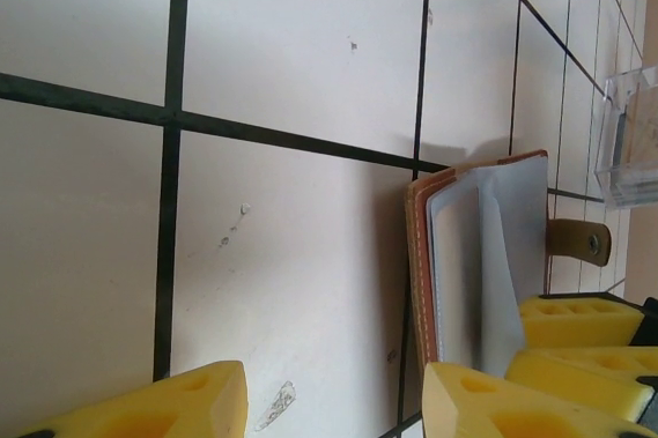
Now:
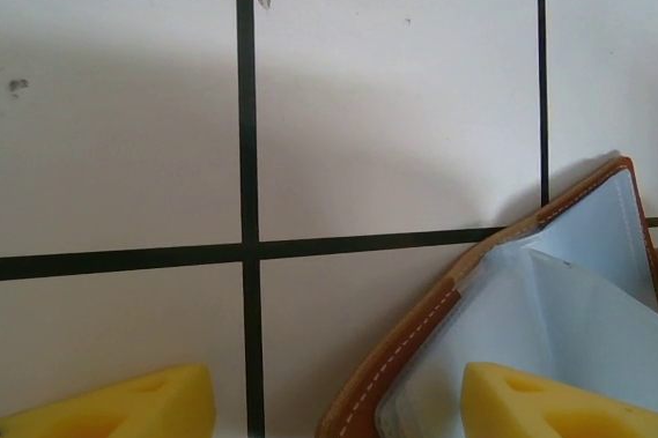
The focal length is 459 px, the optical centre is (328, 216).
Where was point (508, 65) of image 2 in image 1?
[503, 80]
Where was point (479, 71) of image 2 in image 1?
[494, 80]
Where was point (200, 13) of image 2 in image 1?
[410, 21]
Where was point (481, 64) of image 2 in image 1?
[495, 77]
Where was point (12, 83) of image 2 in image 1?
[351, 45]
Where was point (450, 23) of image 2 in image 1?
[486, 50]
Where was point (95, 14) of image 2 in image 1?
[379, 13]
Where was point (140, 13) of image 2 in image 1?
[392, 16]
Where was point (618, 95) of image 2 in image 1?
[537, 108]
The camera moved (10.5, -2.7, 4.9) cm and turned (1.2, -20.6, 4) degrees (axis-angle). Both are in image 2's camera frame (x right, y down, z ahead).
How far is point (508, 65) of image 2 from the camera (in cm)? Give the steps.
Match in image 1: (503, 80)
Lens distortion: small
With the camera's turn undone = (503, 80) rotated by (-1.2, 20.6, -4) degrees = (718, 38)
Parallax in x = 718 − 508 = 210 px
Pixels from centre = 718 − 328 = 390 px
Depth = (focal length × move right − pixels from centre × move ahead) ÷ parallax = (459 × 10.5 − 390 × 4.9) ÷ 210 = (4819.5 − 1911) ÷ 210 = 2908.5 ÷ 210 = 13.8 cm
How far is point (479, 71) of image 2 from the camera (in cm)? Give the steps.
Match in image 1: (494, 80)
Lens distortion: small
With the camera's turn undone = (494, 80) rotated by (-1.2, 20.6, -4) degrees = (704, 40)
Parallax in x = 704 − 479 = 225 px
Pixels from centre = 704 − 328 = 376 px
Depth = (focal length × move right − pixels from centre × move ahead) ÷ parallax = (459 × 10.5 − 376 × 4.9) ÷ 225 = (4819.5 − 1842.4) ÷ 225 = 2977.1 ÷ 225 = 13.2 cm
